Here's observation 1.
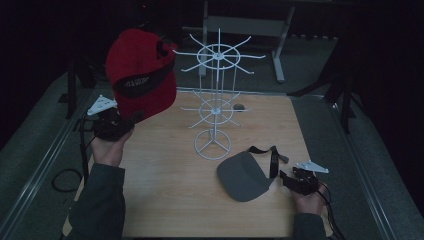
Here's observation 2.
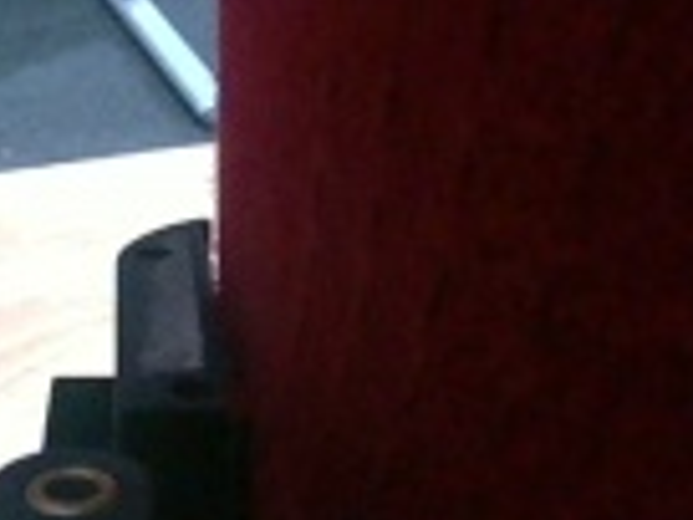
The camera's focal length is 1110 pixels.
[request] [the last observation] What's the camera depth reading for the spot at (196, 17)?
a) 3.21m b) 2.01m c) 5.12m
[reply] b)
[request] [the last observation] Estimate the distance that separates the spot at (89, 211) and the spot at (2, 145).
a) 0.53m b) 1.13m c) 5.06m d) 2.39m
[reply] b)
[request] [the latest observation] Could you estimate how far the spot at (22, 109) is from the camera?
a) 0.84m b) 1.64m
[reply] b)
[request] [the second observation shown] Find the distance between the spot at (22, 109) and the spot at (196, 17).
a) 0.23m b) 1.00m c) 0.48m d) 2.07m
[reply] c)
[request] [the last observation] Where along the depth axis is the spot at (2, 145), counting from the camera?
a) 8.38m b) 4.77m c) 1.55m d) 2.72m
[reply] c)
